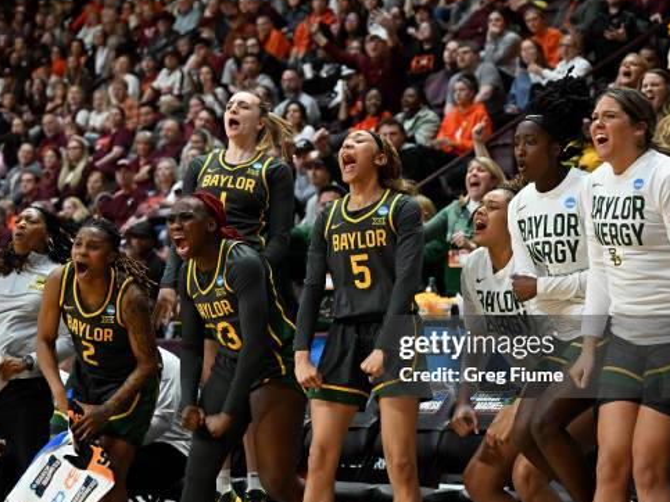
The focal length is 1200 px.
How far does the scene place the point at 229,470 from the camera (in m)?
5.91

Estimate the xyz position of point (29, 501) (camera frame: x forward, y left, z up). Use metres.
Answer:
(5.50, 1.40, -1.15)

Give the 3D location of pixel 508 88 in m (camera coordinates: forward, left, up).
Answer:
(10.73, -1.54, 1.45)

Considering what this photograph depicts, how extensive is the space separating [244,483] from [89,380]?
109 cm

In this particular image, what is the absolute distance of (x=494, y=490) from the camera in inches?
200

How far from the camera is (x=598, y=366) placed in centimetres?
456

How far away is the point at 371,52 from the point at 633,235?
7.24 m

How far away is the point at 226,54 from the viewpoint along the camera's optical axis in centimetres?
1388

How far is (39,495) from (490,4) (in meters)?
7.42

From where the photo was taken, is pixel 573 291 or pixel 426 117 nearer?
pixel 573 291

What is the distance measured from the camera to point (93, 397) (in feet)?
18.5

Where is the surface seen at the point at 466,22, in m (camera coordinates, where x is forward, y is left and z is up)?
(11.66, -1.27, 2.20)

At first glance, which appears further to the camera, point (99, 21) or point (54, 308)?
point (99, 21)

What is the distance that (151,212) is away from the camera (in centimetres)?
1069

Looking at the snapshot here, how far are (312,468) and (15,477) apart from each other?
9.29 ft

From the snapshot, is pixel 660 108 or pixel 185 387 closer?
pixel 185 387

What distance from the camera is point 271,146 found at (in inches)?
249

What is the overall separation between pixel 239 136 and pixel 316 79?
656 centimetres

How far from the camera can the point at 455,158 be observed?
32.3 feet

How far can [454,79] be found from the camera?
10.4 m

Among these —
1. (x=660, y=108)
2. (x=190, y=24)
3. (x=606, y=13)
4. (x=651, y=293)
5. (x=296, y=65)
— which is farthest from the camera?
(x=190, y=24)

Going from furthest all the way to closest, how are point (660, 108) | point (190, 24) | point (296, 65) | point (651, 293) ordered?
point (190, 24)
point (296, 65)
point (660, 108)
point (651, 293)

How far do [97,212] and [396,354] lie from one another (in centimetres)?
700
